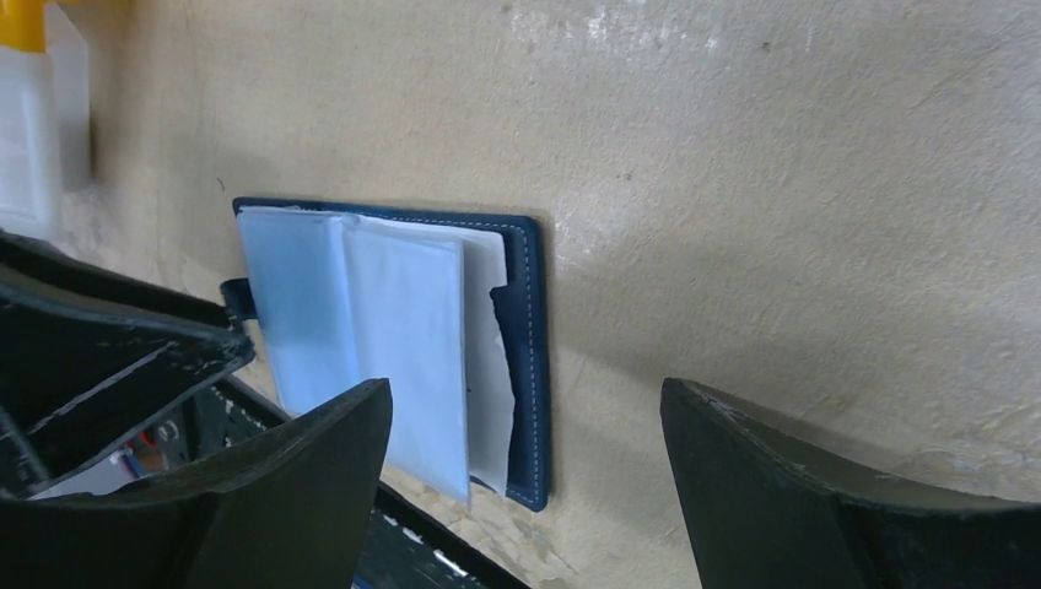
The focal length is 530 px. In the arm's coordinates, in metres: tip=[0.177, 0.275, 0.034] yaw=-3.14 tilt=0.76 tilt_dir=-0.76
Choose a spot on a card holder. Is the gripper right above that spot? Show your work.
Card holder: at (518, 300)
Spot straight below the gripper: (570, 363)
Offset right in the image ~ -0.015 m
Offset up in the image ~ 0.021 m
Image right, in the arm's axes = (cos(yaw), sin(yaw)) = (cos(-3.14), sin(-3.14)) = (-1.000, -0.002)
Image up, in the arm's axes = (-sin(yaw), cos(yaw)) = (0.002, -1.000)
Move = offset right * image right + offset up * image up = -0.015 * (-1.000, -0.002) + 0.021 * (0.002, -1.000) = (0.015, -0.021) m
New position = tip + move = (0.177, 0.275) + (0.015, -0.021) = (0.192, 0.254) m
Length of the move = sqrt(0.015**2 + (-0.021)**2) = 0.026 m
Lined up (within 0.02 m)? 0.026 >= 0.02, so no
